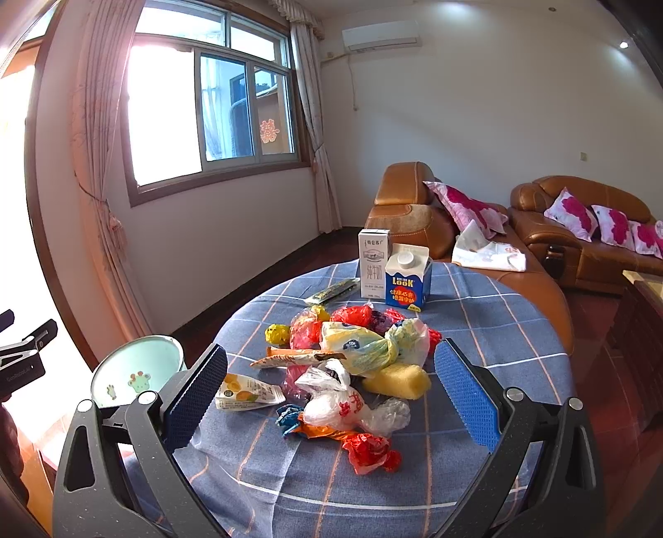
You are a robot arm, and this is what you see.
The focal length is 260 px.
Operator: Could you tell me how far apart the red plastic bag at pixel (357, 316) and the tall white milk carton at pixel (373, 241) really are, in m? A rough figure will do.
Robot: I get 0.16 metres.
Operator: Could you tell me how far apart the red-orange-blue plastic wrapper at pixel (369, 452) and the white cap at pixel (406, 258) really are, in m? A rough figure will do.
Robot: I get 0.32 metres.
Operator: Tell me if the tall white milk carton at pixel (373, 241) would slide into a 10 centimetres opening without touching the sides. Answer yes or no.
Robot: yes
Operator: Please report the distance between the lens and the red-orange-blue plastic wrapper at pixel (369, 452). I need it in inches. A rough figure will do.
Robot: I'd estimate 7 inches.
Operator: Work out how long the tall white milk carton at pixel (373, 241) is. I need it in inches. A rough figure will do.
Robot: It measures roughly 5 inches.
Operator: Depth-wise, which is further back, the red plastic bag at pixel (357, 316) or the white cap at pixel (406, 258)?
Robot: My answer is the white cap.
